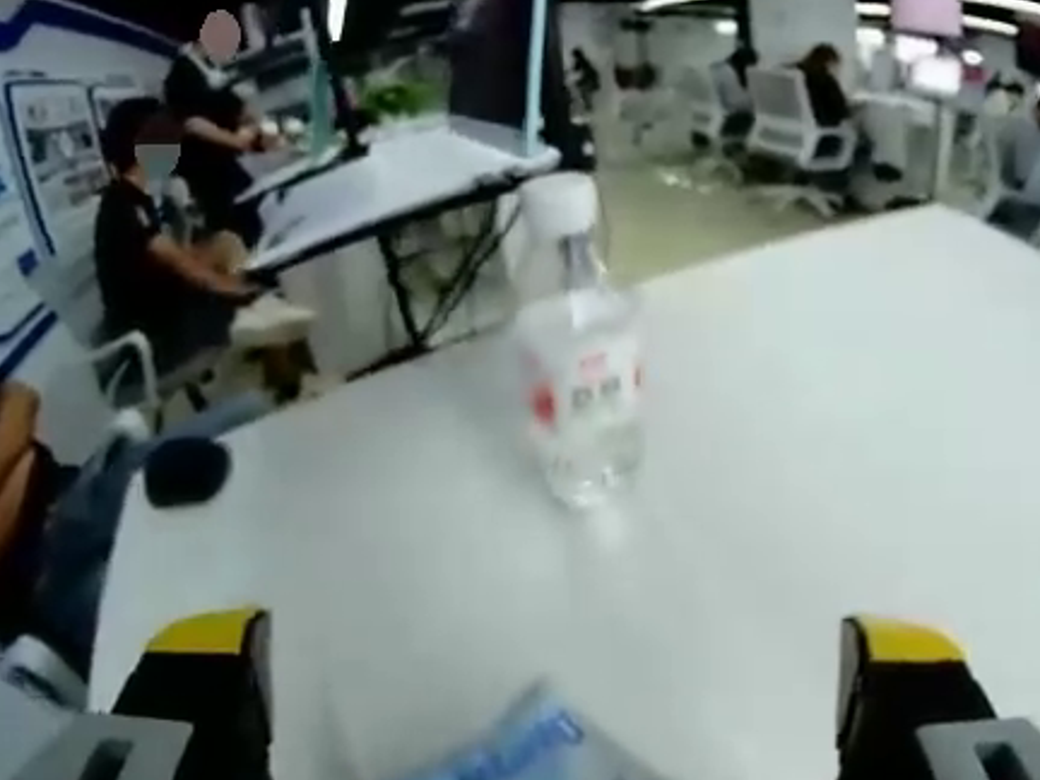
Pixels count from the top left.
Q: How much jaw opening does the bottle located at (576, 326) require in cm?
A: Best guess: 5.2 cm.
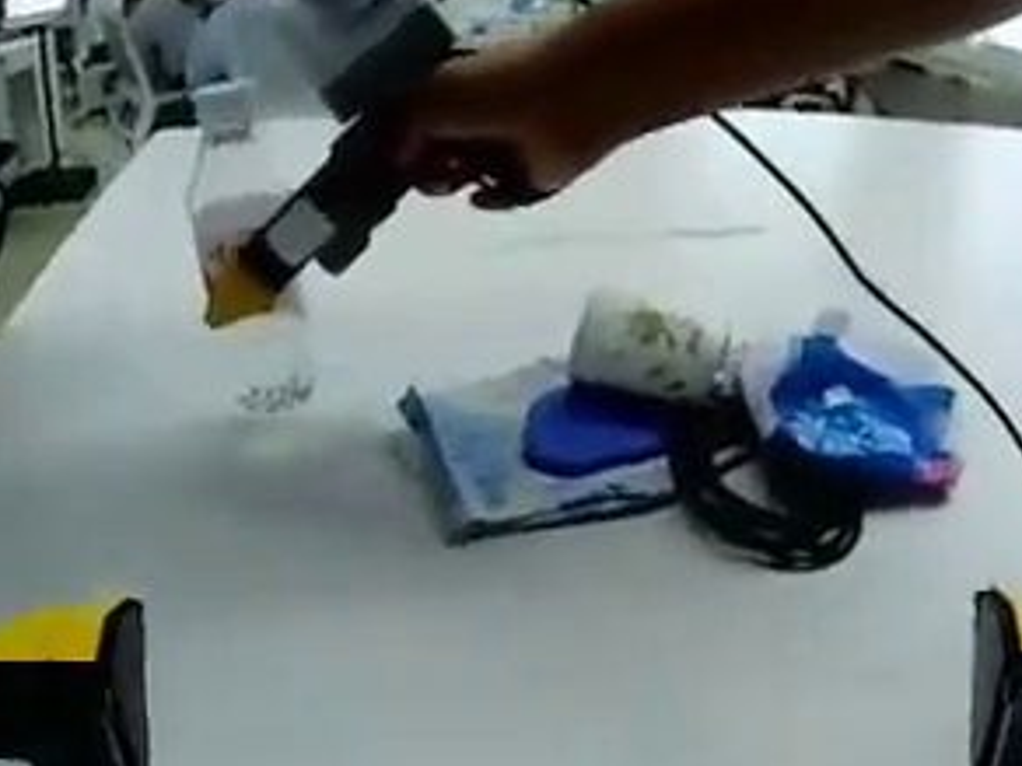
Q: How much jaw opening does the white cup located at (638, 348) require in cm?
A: Best guess: 4.7 cm.
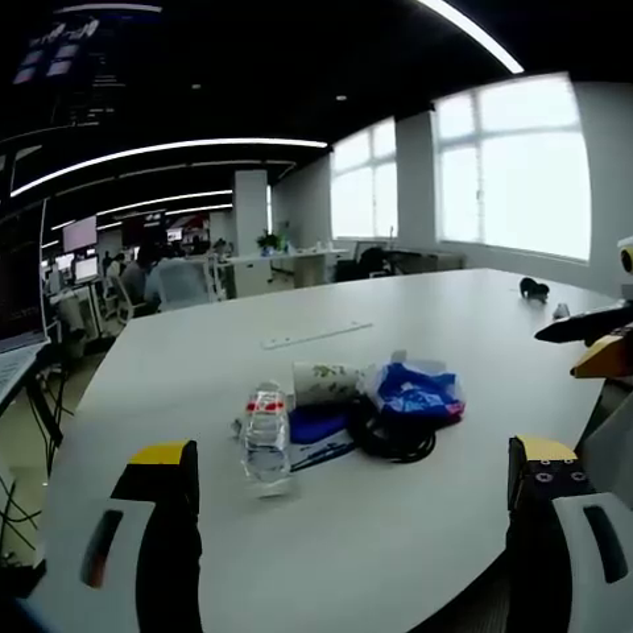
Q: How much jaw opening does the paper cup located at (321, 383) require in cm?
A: Best guess: 5.1 cm.
